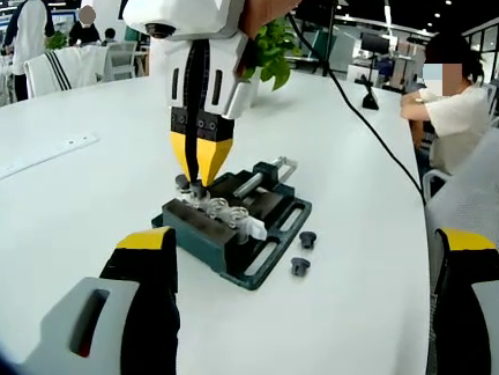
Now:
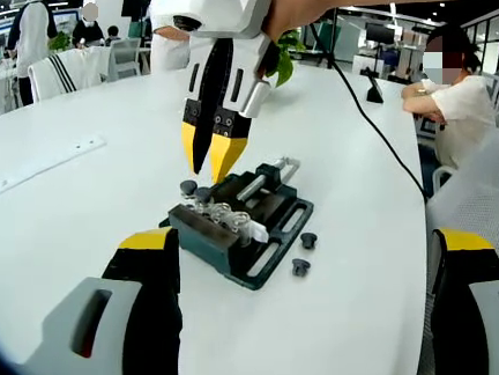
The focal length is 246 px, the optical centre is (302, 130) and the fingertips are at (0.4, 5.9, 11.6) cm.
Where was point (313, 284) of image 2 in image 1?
[313, 283]
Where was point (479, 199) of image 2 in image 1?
[479, 199]
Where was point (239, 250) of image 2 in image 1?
[236, 247]
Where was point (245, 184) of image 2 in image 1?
[242, 182]
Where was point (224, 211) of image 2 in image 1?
[221, 206]
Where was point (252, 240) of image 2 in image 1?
[250, 237]
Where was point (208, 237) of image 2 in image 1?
[203, 233]
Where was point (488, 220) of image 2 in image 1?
[487, 219]
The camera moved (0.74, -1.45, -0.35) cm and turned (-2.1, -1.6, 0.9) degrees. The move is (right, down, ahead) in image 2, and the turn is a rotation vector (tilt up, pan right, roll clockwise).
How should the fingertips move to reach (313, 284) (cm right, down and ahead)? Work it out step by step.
Match in image 1: (313, 283)
Lens distortion: too large to triangulate
Estimated depth ≈ 20.8 cm
Right of the camera ≈ 1.1 cm
Down from the camera ≈ 15.3 cm
Offset = (right, down, depth) - fingertips = (1.1, 15.3, 20.8) - (0.4, 5.9, 11.6) = (0.7, 9.4, 9.2) cm
Between the fingers? no
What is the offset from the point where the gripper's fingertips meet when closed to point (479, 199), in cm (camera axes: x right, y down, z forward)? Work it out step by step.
Match in image 1: (479, 199)
Lens distortion: too large to triangulate
Estimated depth ≈ 25.1 cm
Right of the camera ≈ 23.2 cm
Down from the camera ≈ 9.1 cm
Offset = (right, down, depth) - fingertips = (23.2, 9.1, 25.1) - (0.4, 5.9, 11.6) = (22.8, 3.2, 13.5) cm
Between the fingers? no
